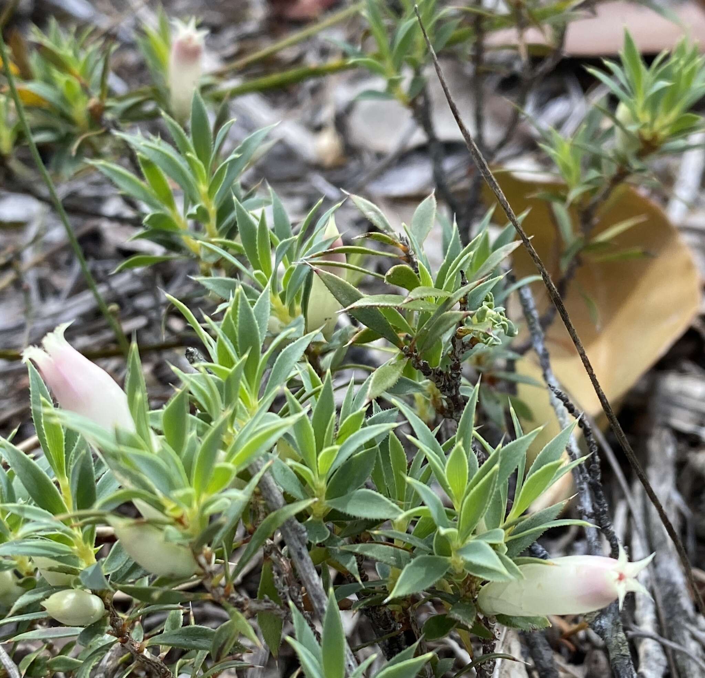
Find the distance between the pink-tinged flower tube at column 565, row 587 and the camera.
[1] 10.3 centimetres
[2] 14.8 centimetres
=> [1]
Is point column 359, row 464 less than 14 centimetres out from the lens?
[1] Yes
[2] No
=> [1]
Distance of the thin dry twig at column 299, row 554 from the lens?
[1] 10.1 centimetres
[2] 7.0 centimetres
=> [1]
